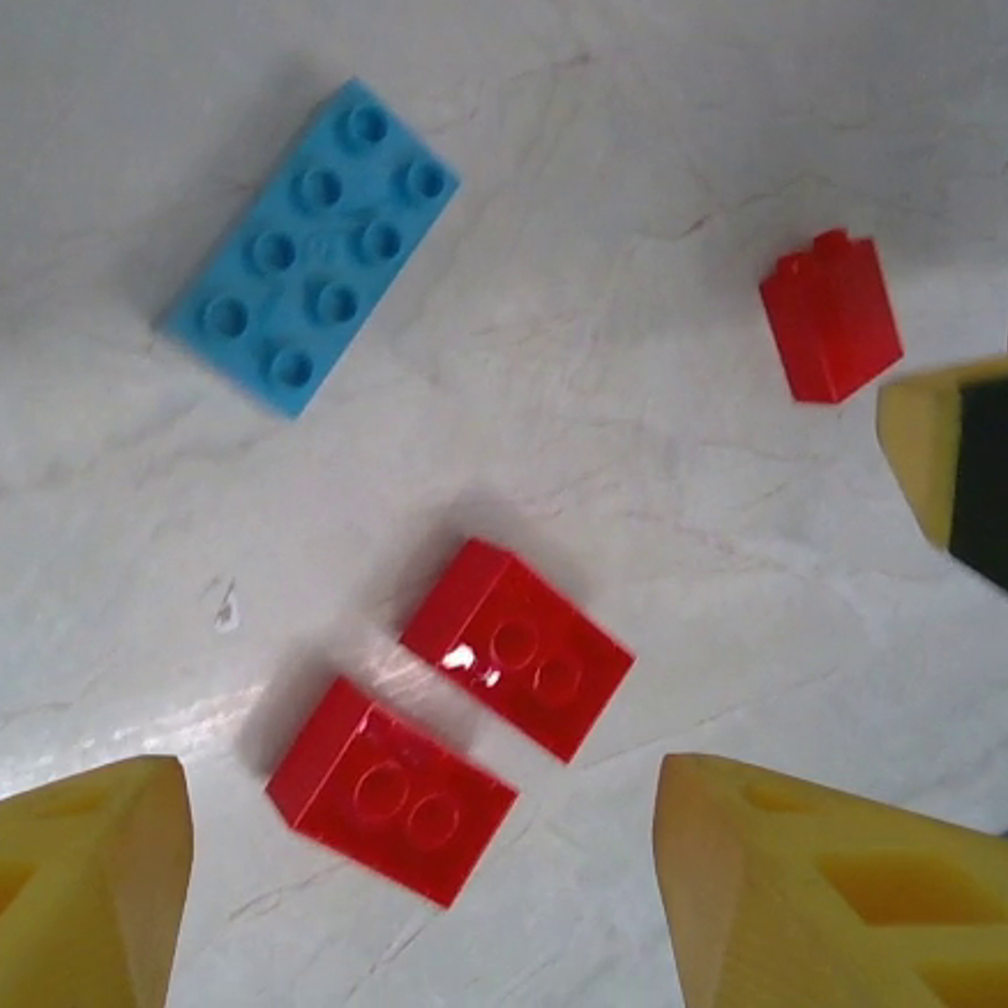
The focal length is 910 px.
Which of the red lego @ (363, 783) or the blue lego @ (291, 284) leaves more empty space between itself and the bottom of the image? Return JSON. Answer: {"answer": "the blue lego"}
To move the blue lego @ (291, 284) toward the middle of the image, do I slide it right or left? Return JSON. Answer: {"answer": "right"}
